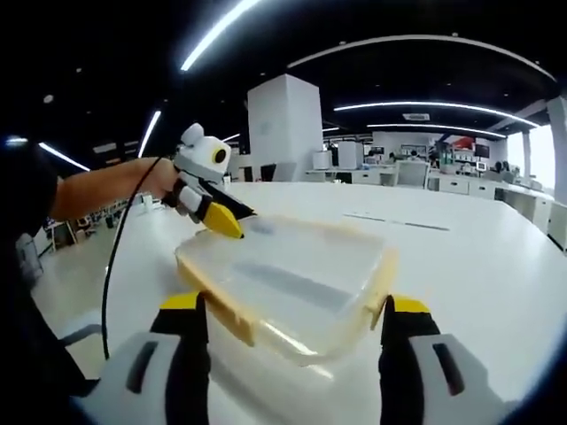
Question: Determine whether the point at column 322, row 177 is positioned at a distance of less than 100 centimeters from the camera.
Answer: Nope.

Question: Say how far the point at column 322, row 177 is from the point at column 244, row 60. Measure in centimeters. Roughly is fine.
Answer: 239

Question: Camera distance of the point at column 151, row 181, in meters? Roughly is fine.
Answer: 0.21

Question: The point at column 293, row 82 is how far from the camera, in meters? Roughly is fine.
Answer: 2.75

